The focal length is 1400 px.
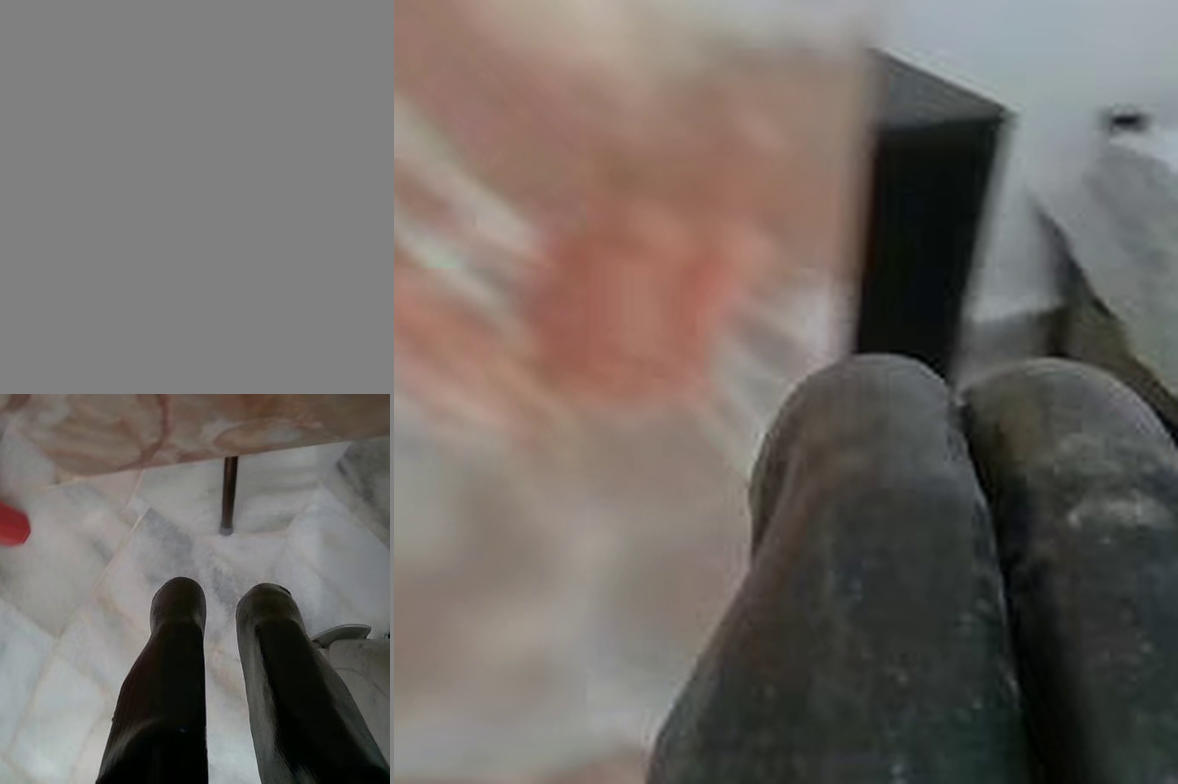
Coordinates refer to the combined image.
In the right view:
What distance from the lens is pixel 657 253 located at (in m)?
0.215

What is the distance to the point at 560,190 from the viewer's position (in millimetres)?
199

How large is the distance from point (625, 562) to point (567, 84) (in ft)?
0.276

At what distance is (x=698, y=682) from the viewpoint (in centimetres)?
6.5

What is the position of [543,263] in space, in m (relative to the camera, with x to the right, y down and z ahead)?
(-0.036, -0.019, 0.201)

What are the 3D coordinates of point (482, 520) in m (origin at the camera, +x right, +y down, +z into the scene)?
(-0.047, 0.020, 0.211)

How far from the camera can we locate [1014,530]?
0.234ft

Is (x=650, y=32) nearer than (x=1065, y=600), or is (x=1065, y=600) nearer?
(x=1065, y=600)

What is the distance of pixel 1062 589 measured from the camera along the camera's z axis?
0.065 m

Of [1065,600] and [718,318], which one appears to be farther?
[718,318]

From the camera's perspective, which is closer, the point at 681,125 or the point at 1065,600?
the point at 1065,600

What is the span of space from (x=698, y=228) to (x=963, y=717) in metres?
0.167

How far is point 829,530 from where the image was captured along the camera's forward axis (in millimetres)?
68

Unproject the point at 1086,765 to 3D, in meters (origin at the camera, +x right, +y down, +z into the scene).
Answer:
(0.013, 0.016, 0.058)

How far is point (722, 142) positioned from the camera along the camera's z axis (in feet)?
0.709

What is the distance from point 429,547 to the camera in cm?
20.6

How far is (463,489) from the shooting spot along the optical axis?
20.6 cm

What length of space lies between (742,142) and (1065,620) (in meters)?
0.164

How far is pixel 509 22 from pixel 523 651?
102 millimetres

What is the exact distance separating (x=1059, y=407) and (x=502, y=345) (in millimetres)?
134
